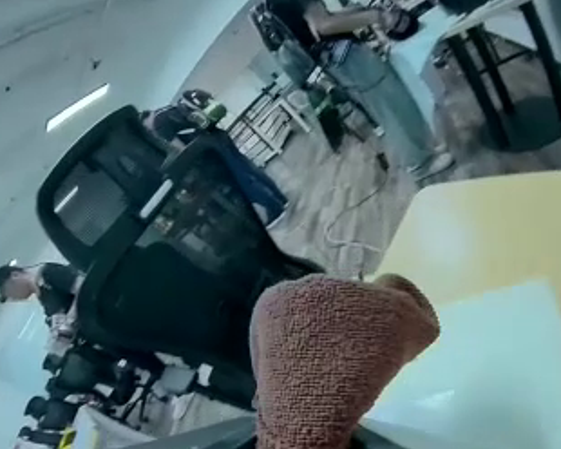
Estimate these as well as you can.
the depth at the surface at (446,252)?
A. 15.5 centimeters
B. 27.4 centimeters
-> B.
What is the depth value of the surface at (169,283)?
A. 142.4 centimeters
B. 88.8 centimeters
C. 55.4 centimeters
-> C.
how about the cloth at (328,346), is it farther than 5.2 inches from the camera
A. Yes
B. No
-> B.
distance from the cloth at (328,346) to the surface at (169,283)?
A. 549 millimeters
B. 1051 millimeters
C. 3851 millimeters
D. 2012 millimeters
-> A.
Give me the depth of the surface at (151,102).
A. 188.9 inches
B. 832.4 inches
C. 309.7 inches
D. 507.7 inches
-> A.
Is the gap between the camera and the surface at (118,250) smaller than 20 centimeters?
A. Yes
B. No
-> B.
